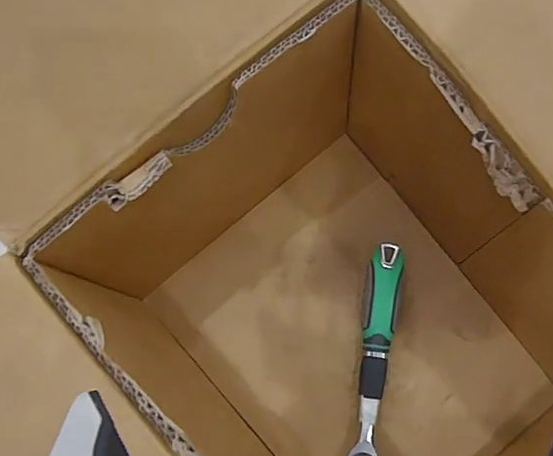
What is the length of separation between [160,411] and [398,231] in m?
0.236

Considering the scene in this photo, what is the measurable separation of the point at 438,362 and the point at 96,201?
266 mm

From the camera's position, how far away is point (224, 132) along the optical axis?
0.298 m

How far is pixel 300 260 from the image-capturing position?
396mm

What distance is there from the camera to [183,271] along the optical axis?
1.329ft

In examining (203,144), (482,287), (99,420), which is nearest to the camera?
(99,420)

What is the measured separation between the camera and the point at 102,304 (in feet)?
1.006

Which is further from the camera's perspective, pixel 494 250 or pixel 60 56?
pixel 494 250

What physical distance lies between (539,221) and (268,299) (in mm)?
216

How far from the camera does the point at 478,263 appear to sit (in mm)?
347

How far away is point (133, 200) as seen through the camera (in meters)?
0.282

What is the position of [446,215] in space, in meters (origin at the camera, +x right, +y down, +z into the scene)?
(0.122, -0.009, 0.349)

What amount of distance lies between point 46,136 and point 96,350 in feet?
0.342

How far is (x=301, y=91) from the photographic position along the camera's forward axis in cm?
31.9

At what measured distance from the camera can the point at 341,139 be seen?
0.420 meters

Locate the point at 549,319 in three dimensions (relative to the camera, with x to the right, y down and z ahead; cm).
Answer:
(18.7, 6.2, 30.4)

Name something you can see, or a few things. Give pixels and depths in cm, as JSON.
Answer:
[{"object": "box", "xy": [42, 49], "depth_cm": 25.0}, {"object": "ratchet", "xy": [372, 376], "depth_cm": 34.8}]

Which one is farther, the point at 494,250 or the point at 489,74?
the point at 494,250
